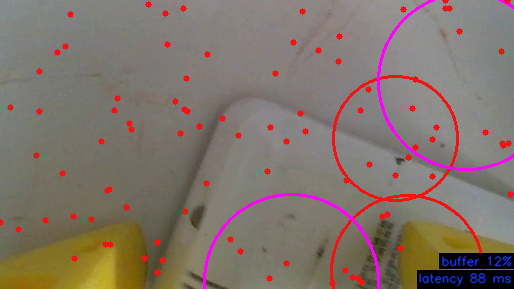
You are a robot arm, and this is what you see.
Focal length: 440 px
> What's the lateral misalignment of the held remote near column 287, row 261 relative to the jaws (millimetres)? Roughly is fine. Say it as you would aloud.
Right: three millimetres
